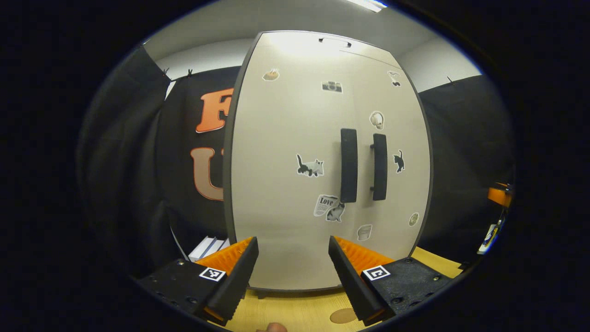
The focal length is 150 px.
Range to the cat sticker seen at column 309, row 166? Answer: about 24.7cm
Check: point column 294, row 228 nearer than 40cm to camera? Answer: yep
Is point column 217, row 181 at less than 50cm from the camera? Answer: nope
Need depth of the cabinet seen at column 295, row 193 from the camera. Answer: about 24.3cm
